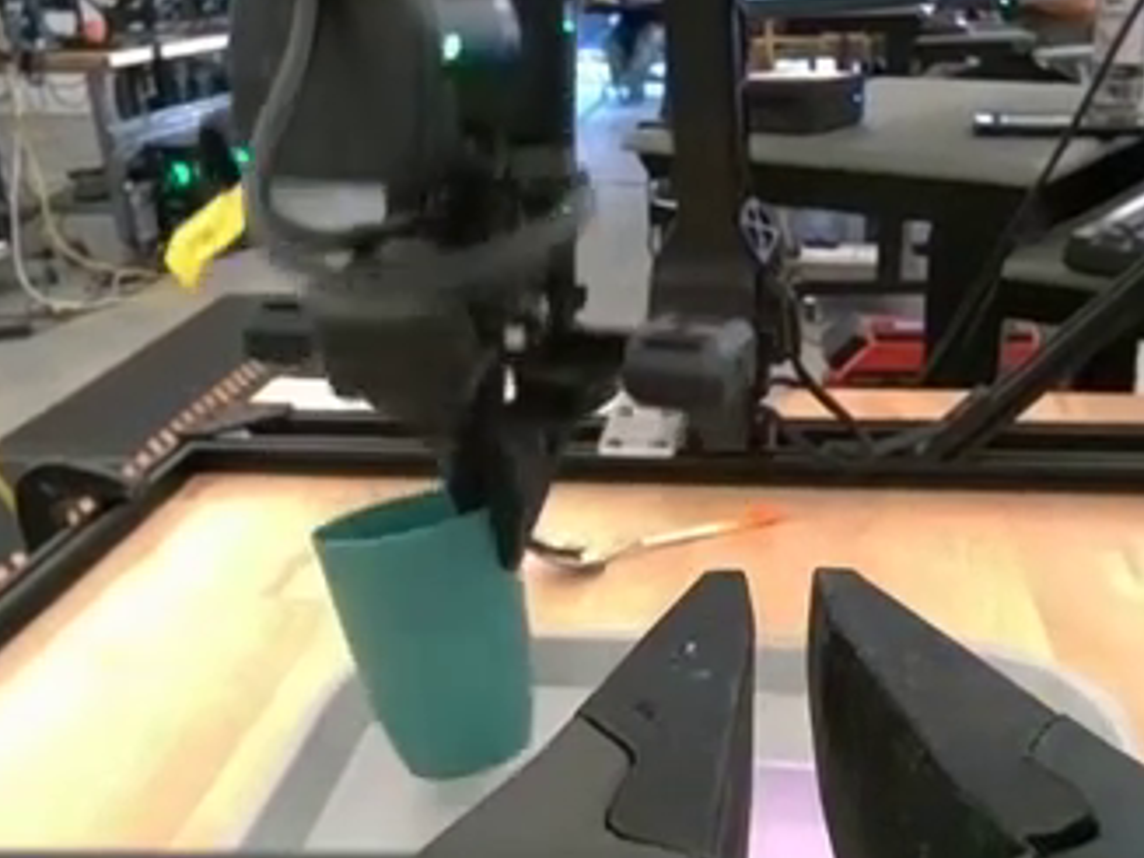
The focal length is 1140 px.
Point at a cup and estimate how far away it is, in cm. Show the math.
Location: (432, 607)
Endpoints: (354, 664), (522, 604)
Apparent size = √((522 - 354)² + (664 - 604)²) = 178 px
Real size ≈ 7.0 cm
Depth = focal length · real size / apparent size = 1140 · 7.0 / 178 = 44.8 cm
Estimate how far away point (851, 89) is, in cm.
127.4
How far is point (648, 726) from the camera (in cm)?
7.2
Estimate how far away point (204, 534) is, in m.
0.70
